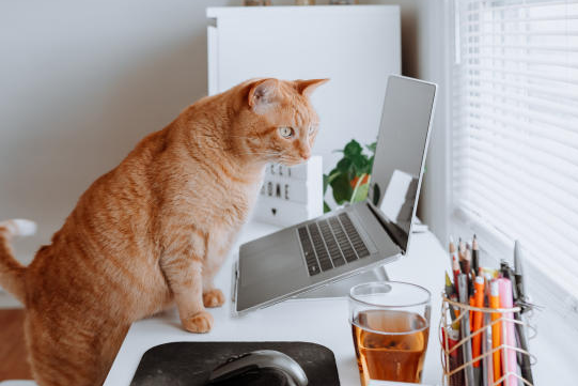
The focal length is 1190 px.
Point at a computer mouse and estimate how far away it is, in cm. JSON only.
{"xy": [259, 375], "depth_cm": 114.5}
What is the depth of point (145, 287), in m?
1.454
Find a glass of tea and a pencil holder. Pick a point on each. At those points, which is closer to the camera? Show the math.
Glass of tea: pixel (390, 329), depth ≈ 117.6 cm
Pencil holder: pixel (486, 346), depth ≈ 106.4 cm
Compare the depths: 106.4 < 117.6
Closer: pencil holder
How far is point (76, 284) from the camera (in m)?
1.496
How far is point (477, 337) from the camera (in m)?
1.066
